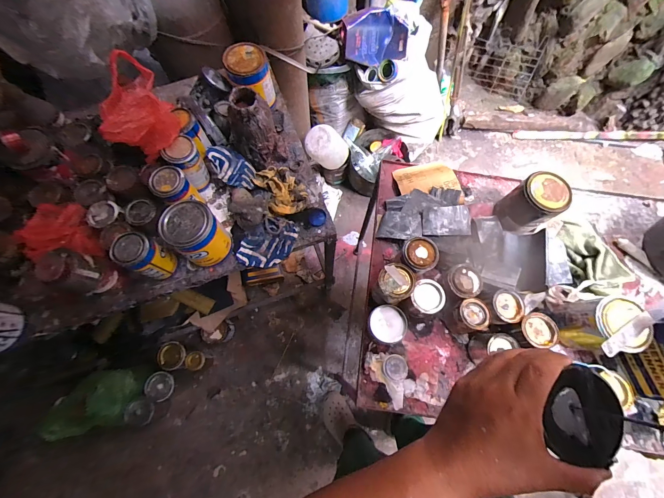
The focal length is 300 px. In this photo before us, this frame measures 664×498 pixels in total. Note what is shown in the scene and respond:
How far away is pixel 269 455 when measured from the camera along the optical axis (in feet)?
3.987

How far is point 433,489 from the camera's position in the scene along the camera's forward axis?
0.258 metres

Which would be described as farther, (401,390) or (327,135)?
(327,135)

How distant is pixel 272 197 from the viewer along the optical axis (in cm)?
71.4

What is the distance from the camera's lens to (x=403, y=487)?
0.863 feet

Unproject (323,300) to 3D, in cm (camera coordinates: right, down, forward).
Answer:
(-3.9, 23.9, 139.5)

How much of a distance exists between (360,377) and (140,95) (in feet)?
2.309

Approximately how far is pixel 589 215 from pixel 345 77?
1.046m

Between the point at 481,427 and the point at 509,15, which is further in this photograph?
the point at 509,15

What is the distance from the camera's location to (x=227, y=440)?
4.080ft

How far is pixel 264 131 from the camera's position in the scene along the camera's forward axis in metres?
0.697

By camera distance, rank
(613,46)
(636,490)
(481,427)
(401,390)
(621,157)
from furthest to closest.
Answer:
(621,157) > (613,46) > (636,490) > (401,390) > (481,427)

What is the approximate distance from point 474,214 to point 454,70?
45.63 inches

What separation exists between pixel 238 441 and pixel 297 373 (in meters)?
0.356

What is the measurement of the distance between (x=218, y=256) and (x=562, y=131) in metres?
2.042

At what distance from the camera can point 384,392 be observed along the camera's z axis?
0.635 metres

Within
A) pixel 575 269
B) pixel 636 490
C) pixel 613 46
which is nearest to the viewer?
pixel 575 269

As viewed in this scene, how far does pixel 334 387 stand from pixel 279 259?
805 millimetres

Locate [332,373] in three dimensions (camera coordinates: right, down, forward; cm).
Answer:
(0.3, 54.1, 130.2)

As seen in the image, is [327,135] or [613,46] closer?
[327,135]

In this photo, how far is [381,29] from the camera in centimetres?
113.7

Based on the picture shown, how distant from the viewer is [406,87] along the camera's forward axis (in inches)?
50.06

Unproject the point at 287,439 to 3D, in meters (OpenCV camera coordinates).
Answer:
(-0.183, 0.784, 1.229)
